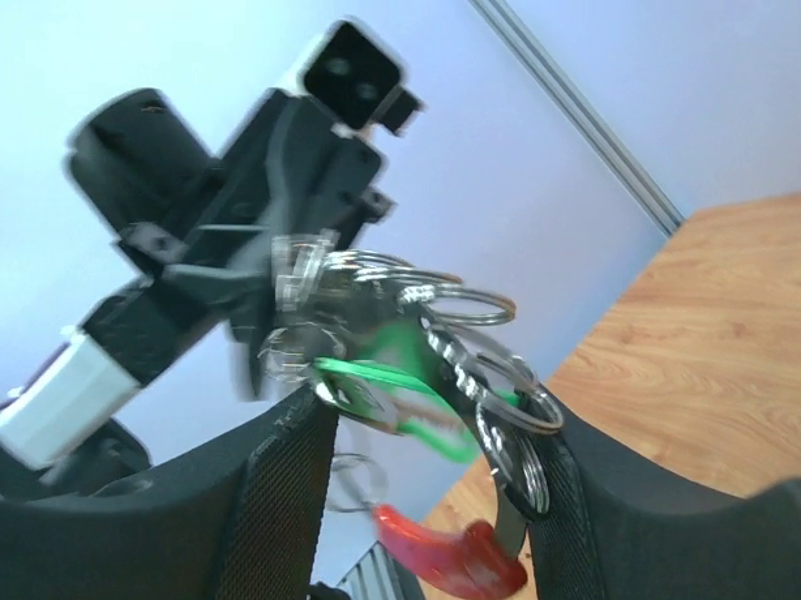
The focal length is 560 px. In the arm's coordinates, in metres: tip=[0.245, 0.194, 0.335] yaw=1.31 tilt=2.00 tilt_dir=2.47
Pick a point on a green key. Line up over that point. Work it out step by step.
Green key: at (402, 385)
Going straight down, the gripper lands: below the picture
Gap right in the picture ≈ 0.006 m
Gap up in the picture ≈ -0.030 m (as if seen from straight overhead; perspective puts the point's pixel above the landing spot)
Picture right, in the arm's axes = (cos(yaw), sin(yaw)) = (cos(1.31), sin(1.31)) = (0.258, 0.966)
Picture up, in the arm's axes = (-sin(yaw), cos(yaw)) = (-0.966, 0.258)
Move = gap right × picture right + gap up × picture up = 0.006 × (0.258, 0.966) + (-0.030) × (-0.966, 0.258) = (0.031, -0.002) m
Target = tip + move = (0.245, 0.194) + (0.031, -0.002) = (0.276, 0.192) m
Distance to move = √(0.031² + (-0.002)²) = 0.031 m
Lined up before moving (within 0.02 m)? 0.031 ≥ 0.02, so no
